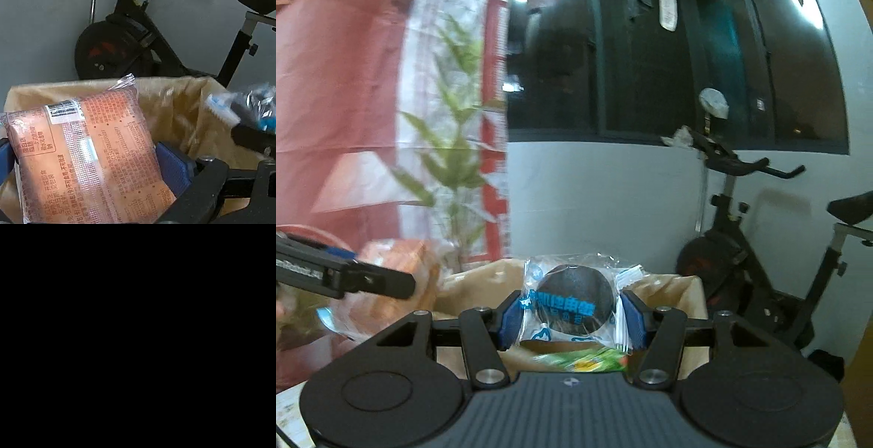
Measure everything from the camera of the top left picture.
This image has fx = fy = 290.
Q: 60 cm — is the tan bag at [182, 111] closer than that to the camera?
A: Yes
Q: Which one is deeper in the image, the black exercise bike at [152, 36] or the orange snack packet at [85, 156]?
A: The black exercise bike
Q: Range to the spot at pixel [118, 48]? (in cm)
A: ~138.1 cm
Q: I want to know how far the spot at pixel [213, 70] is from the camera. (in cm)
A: ~148.6 cm
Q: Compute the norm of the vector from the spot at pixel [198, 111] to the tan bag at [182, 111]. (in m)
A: ~0.024 m
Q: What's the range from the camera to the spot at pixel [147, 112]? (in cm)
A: ~41.2 cm
